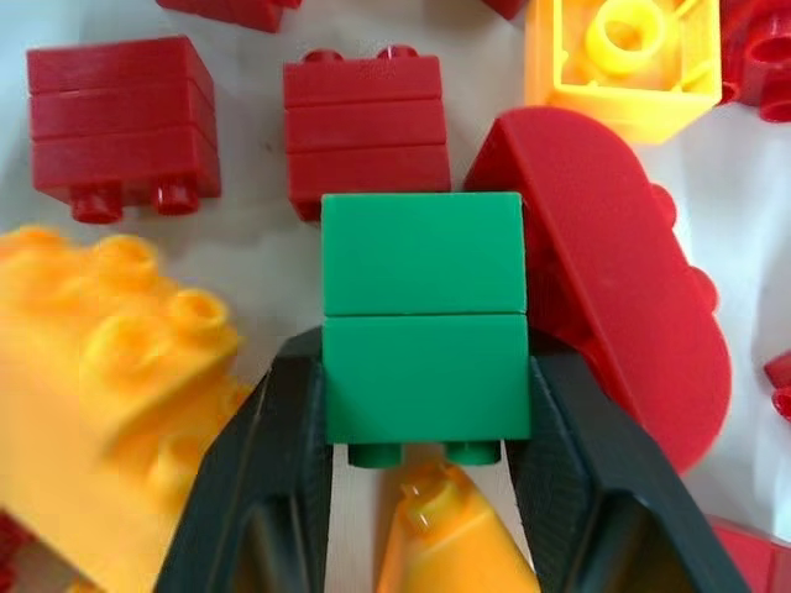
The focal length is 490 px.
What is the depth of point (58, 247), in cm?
8.4
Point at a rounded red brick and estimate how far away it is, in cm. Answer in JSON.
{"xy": [612, 261], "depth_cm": 8.3}
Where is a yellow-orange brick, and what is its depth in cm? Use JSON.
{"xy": [118, 360], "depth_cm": 7.5}
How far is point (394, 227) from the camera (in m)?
0.08
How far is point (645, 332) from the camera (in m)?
0.08
